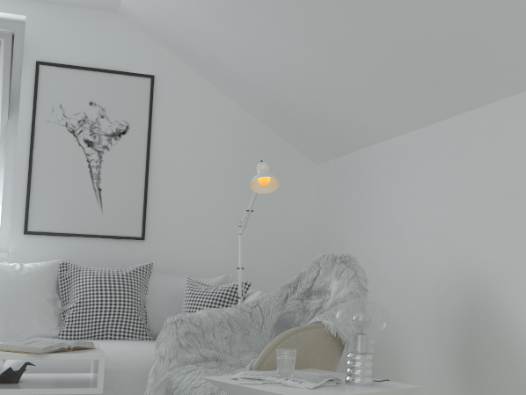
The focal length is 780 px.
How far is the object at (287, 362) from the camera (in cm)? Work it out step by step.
Edges: (286, 348), (286, 376)
True size: about 9.3 cm
Apparent size = 376 - 348 = 28 px
Distance from the camera = focal length * true size / apparent size = 780 * 9.3 / 28 = 259.1 cm
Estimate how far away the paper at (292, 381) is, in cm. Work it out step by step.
Edges: (233, 379), (343, 379)
True size: about 36.0 cm
Apparent size = 343 - 233 = 110 px
Distance from the camera = focal length * true size / apparent size = 780 * 36.0 / 110 = 255.3 cm
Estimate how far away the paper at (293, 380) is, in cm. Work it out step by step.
Edges: (237, 380), (338, 381)
True size: about 33.1 cm
Apparent size = sqrt((338 - 237)^2 + (381 - 380)^2) = 101 px
Distance from the camera = focal length * true size / apparent size = 780 * 33.1 / 101 = 255.6 cm
